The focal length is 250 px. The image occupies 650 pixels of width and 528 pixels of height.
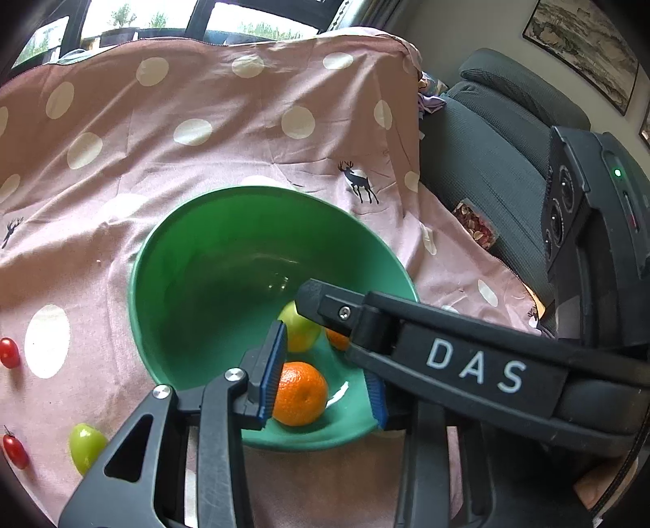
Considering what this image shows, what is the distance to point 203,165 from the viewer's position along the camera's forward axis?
32.4cm

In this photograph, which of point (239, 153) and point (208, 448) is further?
point (239, 153)

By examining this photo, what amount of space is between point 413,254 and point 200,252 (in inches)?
11.38

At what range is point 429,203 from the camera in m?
0.546

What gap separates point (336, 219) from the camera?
0.234 m

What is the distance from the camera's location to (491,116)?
579 millimetres

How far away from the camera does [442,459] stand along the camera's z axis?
42 millimetres

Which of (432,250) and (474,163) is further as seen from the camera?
(474,163)

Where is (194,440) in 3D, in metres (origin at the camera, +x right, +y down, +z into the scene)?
(-0.080, 0.107, 0.108)

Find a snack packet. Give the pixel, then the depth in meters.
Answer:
[473,223], 0.489 meters

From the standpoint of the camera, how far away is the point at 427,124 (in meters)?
0.605

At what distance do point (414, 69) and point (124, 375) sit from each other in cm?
72.9

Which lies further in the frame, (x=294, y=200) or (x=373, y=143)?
(x=373, y=143)

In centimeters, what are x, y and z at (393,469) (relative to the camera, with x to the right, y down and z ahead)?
(5.7, 17.0, 15.1)

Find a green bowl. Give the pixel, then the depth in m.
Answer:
(171, 260), 0.164 m

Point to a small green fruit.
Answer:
[85, 447]

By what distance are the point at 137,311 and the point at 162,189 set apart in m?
0.232

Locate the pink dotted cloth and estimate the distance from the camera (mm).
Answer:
(203, 134), 341 mm

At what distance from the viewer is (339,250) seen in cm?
24.6

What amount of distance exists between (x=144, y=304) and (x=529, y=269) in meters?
0.686

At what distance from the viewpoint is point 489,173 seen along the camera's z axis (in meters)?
0.524

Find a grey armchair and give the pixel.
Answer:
(496, 163)
